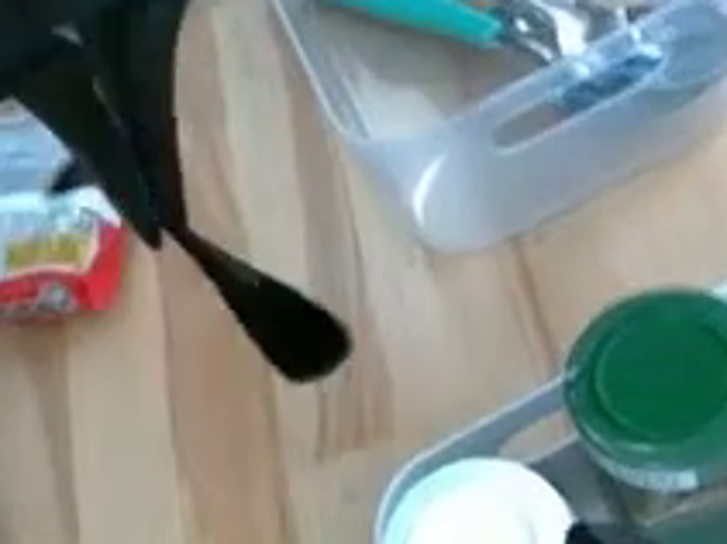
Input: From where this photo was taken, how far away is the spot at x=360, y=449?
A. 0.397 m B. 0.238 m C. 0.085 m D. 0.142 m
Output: A
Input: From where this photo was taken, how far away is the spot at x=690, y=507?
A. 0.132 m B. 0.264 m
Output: B
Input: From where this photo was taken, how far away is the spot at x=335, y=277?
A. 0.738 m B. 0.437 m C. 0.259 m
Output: B
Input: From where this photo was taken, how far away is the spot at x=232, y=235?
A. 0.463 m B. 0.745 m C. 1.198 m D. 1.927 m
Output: A
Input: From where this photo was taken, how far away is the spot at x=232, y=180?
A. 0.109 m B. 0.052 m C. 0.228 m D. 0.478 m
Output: D
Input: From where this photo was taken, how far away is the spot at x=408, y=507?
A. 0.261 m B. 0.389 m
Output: A
